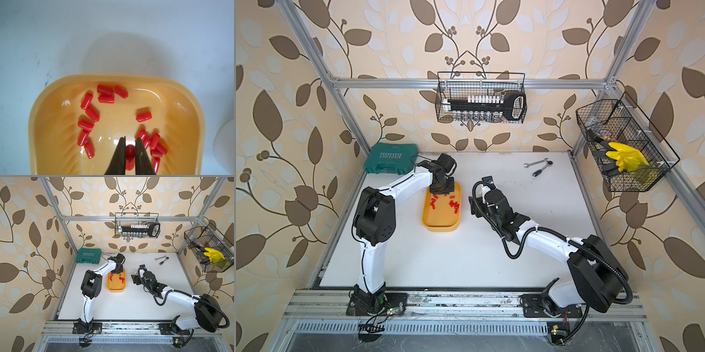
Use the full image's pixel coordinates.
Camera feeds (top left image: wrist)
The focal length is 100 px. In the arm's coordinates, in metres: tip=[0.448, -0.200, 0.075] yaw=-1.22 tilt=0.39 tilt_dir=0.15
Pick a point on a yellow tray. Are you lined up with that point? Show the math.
Yellow tray: at (40, 106)
Going straight down, the gripper lands at: (127, 117)
Offset right in the image ≈ -0.083 m
Offset up in the image ≈ 0.035 m
Image right, in the arm's axes = (cos(yaw), sin(yaw)) = (cos(-1.22), sin(-1.22)) = (0.344, -0.939)
Image up, in the arm's axes = (-sin(yaw), cos(yaw)) = (0.939, 0.344)
Move = offset right × image right + offset up × image up = -0.083 × (0.344, -0.939) + 0.035 × (0.939, 0.344) = (0.004, 0.090) m
New position = tip + move = (0.448, -0.200) + (0.004, 0.090) = (0.452, -0.110) m
Distance to move = √(0.004² + 0.090²) = 0.090 m
Lined up (within 0.02 m)? 0.090 ≥ 0.02, so no
